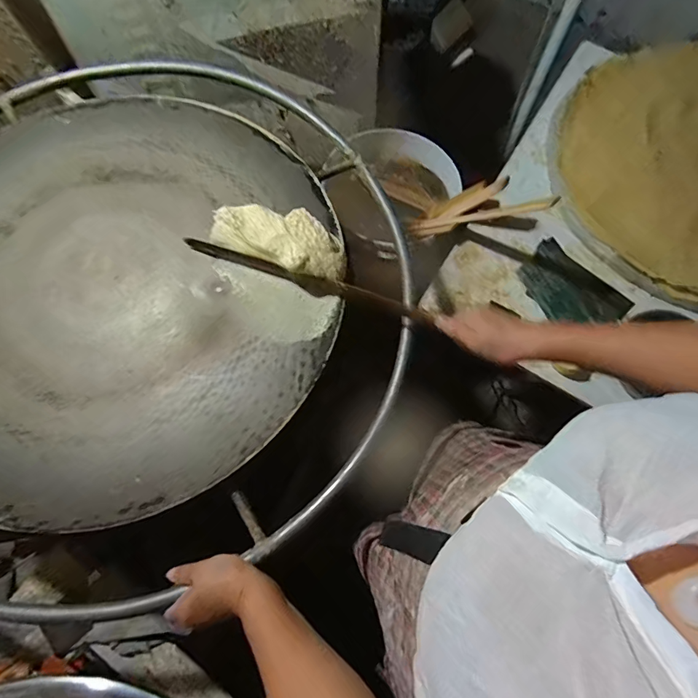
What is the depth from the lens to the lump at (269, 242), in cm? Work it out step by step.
Opposite edges: (210, 229), (346, 258)
Physical size across the view ~ 18.6 cm
Size in the image = sqrt((346 - 210)**2 + (258 - 229)**2) = 139 px
Focal length ~ 430 px
Depth = focal length * physical size / size in the image = 430 * 18.6 / 139 = 57.5 cm
